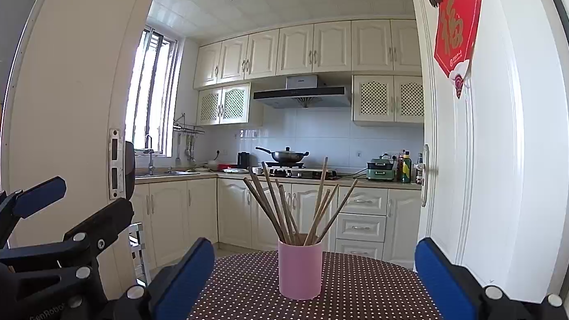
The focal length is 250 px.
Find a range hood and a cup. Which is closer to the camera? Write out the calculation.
Range hood: pixel (304, 91), depth ≈ 213.1 cm
Cup: pixel (300, 262), depth ≈ 39.0 cm
Compare the depths: 39.0 < 213.1
Answer: cup
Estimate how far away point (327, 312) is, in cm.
35.3
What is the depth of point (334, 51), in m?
2.09
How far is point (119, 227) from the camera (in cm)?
10.1
